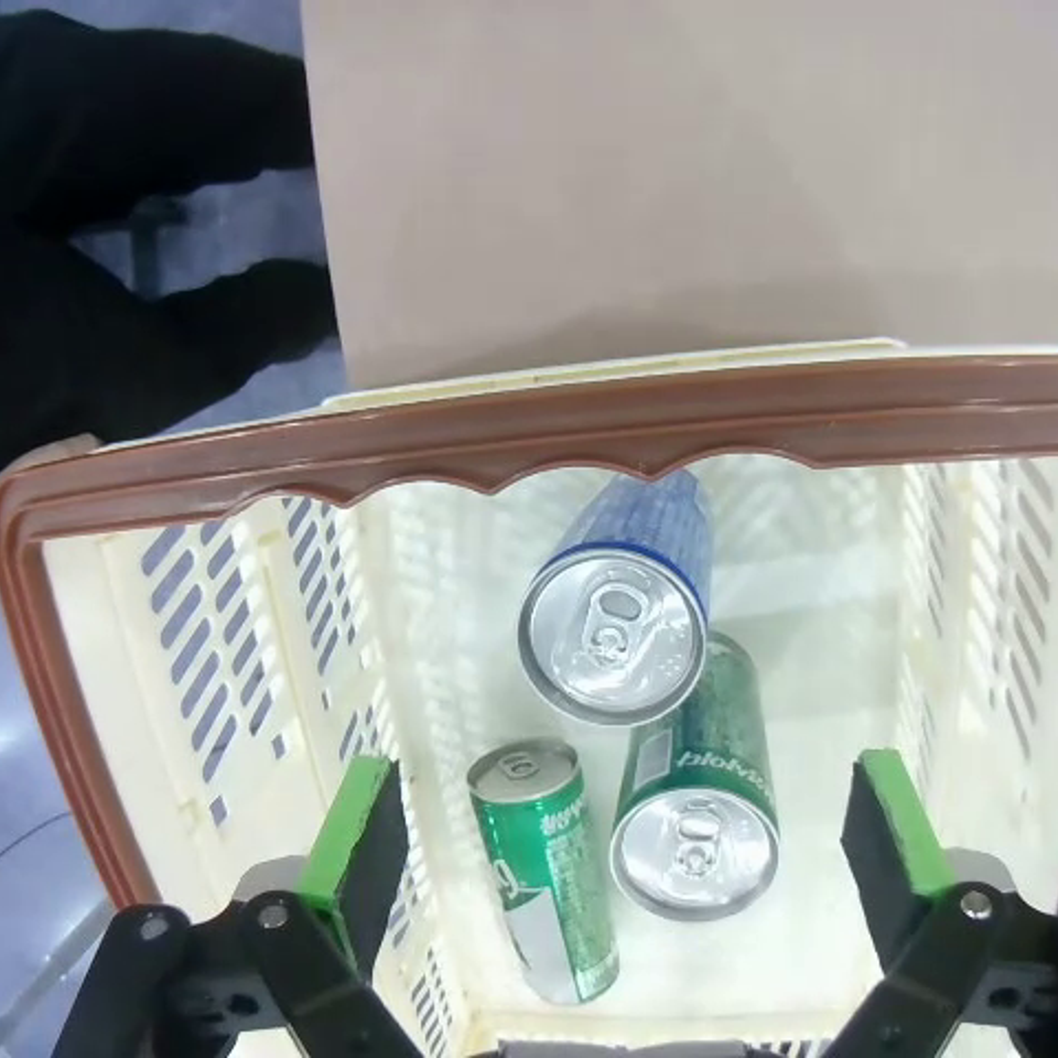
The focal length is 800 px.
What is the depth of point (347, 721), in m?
0.32
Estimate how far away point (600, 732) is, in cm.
36.4
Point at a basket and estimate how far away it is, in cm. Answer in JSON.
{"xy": [245, 607], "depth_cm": 25.5}
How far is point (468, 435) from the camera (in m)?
0.13
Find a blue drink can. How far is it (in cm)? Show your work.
Location: (613, 618)
Endpoints: (530, 590), (708, 601)
Apparent size = sqrt((708 - 530)**2 + (601 - 590)**2) = 178 px
Real size ~ 4.7 cm
Distance from the camera = focal length * real size / apparent size = 800 * 4.7 / 178 = 21.1 cm
